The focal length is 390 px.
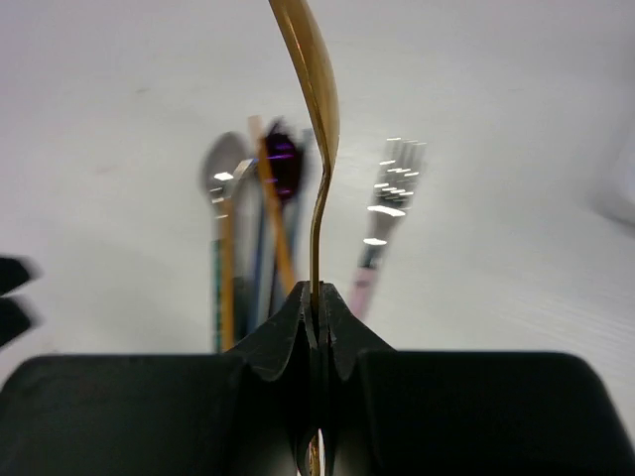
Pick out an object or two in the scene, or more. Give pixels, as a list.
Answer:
- gold spoon (308, 59)

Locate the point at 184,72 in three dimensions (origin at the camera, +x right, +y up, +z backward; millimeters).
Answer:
(-124, 156, -371)

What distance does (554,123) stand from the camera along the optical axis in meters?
0.276

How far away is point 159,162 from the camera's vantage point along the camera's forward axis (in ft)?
1.212

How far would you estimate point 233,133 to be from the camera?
0.348 meters

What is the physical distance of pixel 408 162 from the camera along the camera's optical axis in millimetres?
302

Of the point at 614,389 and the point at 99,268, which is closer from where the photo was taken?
the point at 614,389

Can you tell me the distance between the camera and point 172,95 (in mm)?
373

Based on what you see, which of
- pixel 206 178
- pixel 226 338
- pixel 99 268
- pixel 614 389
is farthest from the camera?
pixel 99 268

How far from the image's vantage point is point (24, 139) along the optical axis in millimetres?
424

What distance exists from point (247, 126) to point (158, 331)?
0.658 feet

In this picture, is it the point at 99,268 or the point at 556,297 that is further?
the point at 99,268

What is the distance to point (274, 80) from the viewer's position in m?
0.343

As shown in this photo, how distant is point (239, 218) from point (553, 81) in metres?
0.262

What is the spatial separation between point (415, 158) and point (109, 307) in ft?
1.012

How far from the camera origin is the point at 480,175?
28.6cm

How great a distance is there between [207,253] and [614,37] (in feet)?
1.143

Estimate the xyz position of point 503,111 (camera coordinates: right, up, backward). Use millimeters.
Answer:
(140, 92, -286)
